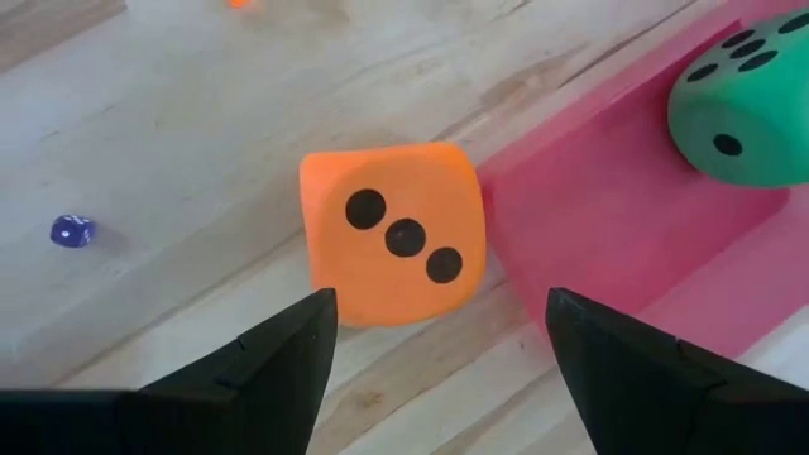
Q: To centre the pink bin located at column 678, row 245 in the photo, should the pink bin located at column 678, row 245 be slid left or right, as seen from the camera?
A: Left.
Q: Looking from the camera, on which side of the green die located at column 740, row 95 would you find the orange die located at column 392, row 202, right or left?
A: Left.
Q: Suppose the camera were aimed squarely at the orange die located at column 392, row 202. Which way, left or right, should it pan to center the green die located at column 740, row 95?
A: Right.
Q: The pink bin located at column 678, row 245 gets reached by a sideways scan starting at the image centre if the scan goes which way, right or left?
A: Right.
